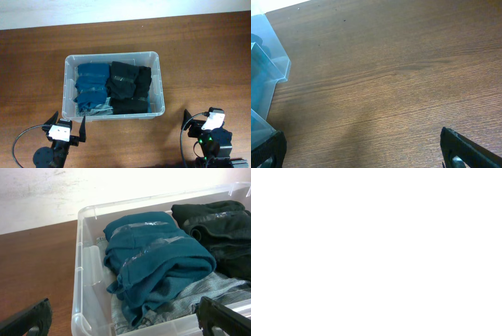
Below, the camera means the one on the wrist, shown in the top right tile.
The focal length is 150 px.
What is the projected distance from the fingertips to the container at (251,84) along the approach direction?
0.137 metres.
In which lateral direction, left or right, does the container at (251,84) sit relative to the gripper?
Left.
